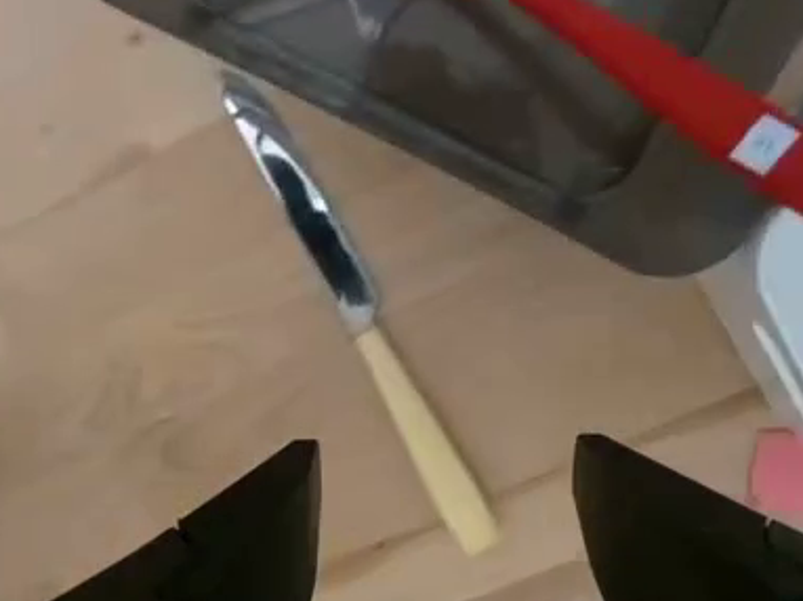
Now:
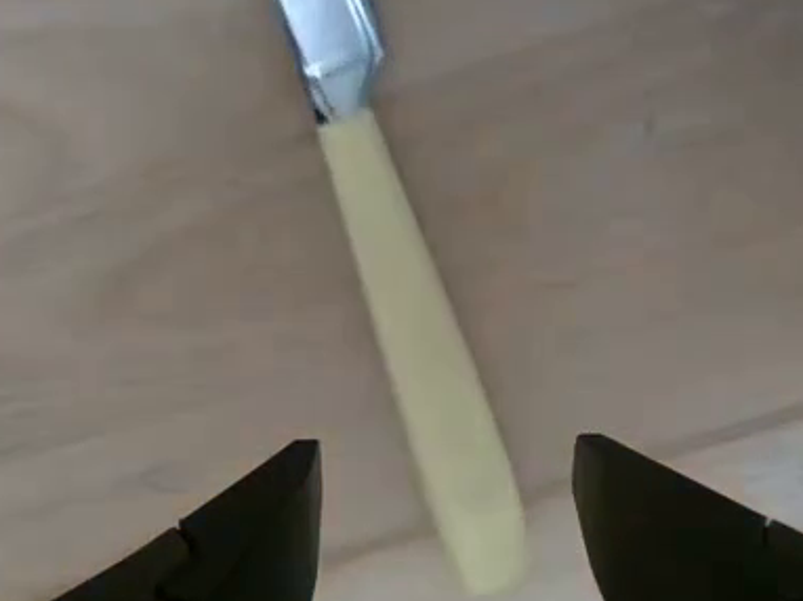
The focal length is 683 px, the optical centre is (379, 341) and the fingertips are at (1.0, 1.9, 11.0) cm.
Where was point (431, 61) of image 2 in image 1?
[404, 298]
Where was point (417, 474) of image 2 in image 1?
[426, 491]
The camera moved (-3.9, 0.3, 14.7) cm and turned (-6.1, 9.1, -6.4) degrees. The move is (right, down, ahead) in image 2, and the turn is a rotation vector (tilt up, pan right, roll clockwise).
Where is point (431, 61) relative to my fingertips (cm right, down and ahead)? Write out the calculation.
Match in image 1: (404, 298)
Lens distortion: small
Corrected for the turn = (404, 298) rotated by (6.1, -9.1, 6.4) degrees = (304, 221)
Disparity in y = 221 − 61 = 160 px
Pixels from centre = 221 − 341 = -120 px
Depth = (focal length × move down − pixels from centre × move ahead) ÷ disparity = (683 × 0.3 − (-120) × 14.7) ÷ 160 = (204.9 − (-1764)) ÷ 160 = 1968.9 ÷ 160 = 12.3 cm
Right of the camera = (x − centre x) × depth ÷ focal length = (431 − 379) × 12.3 ÷ 683 = 0.9 cm
Down from the camera = (y − centre y) × depth ÷ focal length = (61 − 341) × 12.3 ÷ 683 = -5.0 cm
From the fingertips = (right, down, depth) − fingertips = (0.9, -5.0, 12.3) − (1.0, 1.9, 11.0) = (-0.1, -6.9, 1.3) cm
Would closing now pinch that exact spot? no
